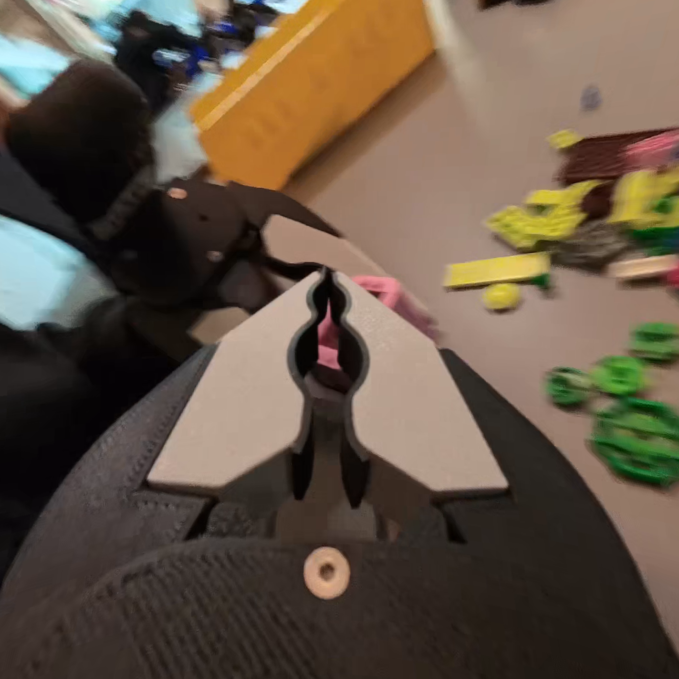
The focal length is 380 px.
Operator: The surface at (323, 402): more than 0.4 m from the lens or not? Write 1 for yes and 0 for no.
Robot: 0
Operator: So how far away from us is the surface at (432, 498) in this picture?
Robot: 6.6 cm.
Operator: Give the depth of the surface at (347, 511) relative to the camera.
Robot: 18.0 cm.
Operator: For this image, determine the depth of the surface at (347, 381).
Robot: 17.0 cm.
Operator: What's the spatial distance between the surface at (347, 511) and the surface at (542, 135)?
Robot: 25.0 cm.
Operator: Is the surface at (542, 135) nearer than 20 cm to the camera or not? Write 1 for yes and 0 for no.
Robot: 0
